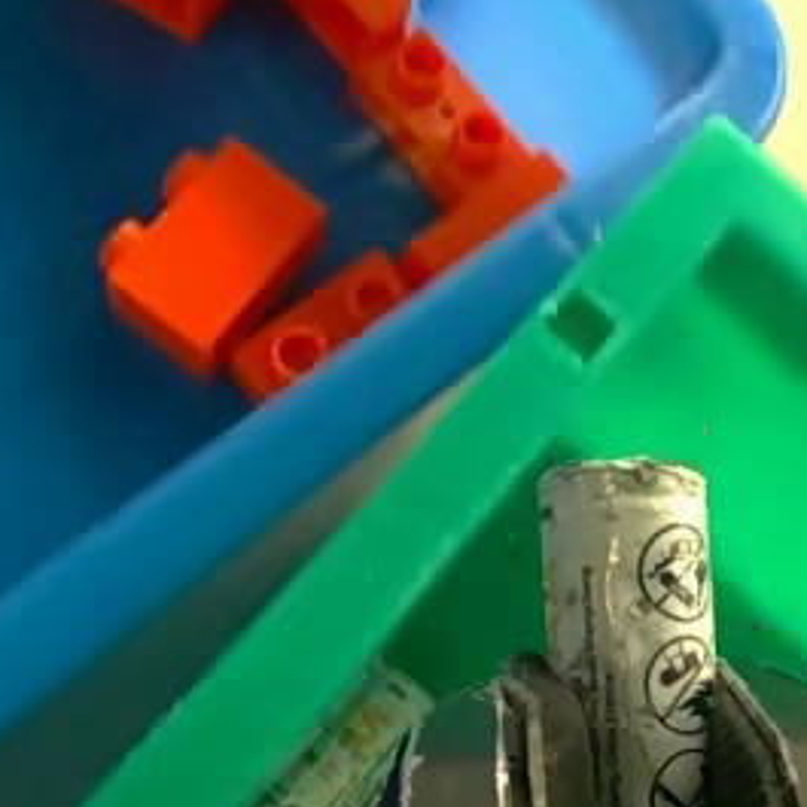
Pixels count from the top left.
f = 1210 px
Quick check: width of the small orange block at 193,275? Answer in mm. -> 21
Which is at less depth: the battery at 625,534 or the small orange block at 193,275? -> battery
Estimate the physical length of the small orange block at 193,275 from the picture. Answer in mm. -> 33
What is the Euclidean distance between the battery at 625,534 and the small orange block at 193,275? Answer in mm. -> 115
